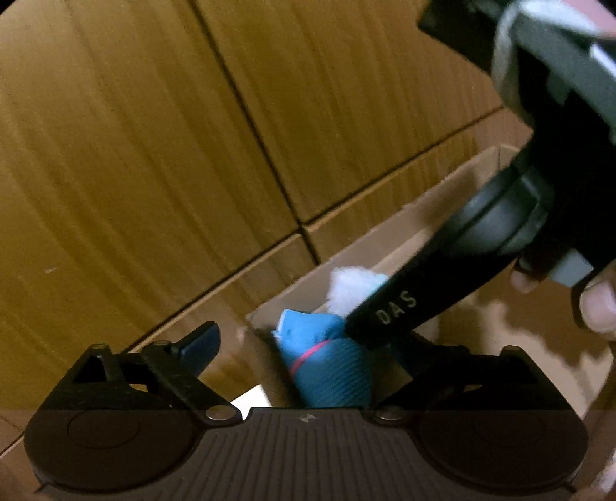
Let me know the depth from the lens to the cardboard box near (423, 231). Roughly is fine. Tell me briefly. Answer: 242 mm, roughly.
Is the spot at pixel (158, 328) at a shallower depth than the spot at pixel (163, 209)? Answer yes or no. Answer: no
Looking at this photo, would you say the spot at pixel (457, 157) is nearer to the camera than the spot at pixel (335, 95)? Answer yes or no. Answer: no
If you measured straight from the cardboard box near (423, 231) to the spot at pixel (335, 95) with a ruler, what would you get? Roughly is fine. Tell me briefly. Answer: Approximately 141 mm.
